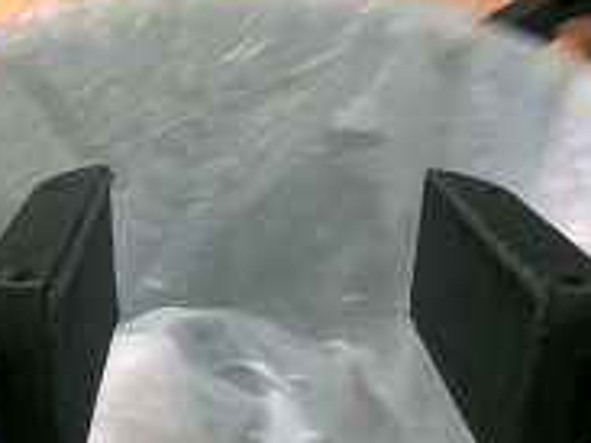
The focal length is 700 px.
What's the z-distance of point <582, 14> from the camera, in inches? roughly 11.5 inches
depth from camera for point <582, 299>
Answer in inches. roughly 3.1 inches
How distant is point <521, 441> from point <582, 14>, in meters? roughly 0.247 meters
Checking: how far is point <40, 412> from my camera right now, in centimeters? roughly 7.7 centimeters
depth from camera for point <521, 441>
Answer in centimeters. roughly 8.6 centimeters
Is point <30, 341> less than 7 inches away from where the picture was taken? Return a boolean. true
